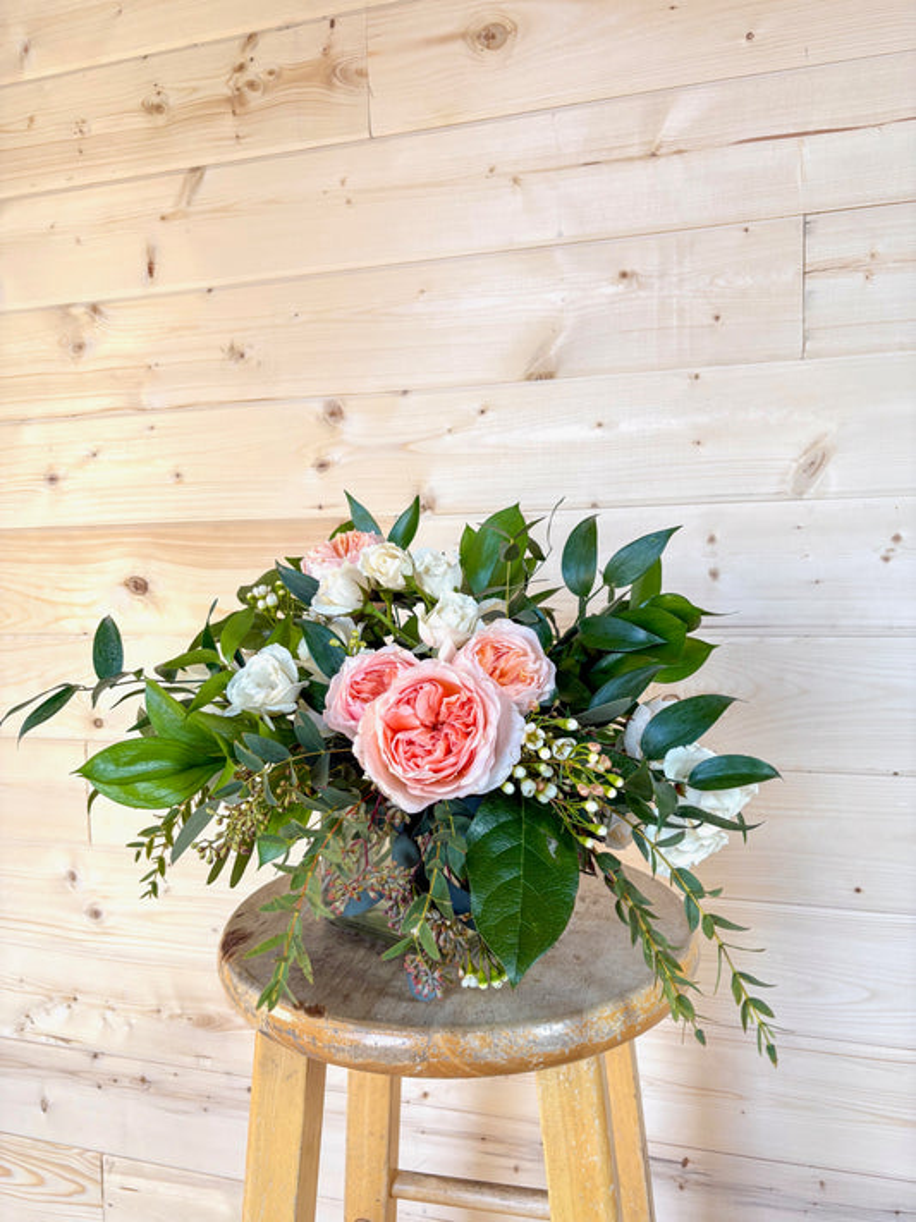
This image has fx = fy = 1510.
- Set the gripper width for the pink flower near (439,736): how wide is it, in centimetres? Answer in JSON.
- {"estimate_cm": 10.2}
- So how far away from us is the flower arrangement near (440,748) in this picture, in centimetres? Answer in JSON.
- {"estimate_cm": 89.9}
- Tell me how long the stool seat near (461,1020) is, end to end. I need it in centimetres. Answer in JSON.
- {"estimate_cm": 29.4}
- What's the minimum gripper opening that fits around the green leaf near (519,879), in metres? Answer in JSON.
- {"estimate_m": 0.065}
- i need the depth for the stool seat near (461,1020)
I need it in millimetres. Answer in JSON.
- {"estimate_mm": 954}
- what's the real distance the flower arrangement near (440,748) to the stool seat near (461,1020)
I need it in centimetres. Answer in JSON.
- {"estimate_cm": 18.5}
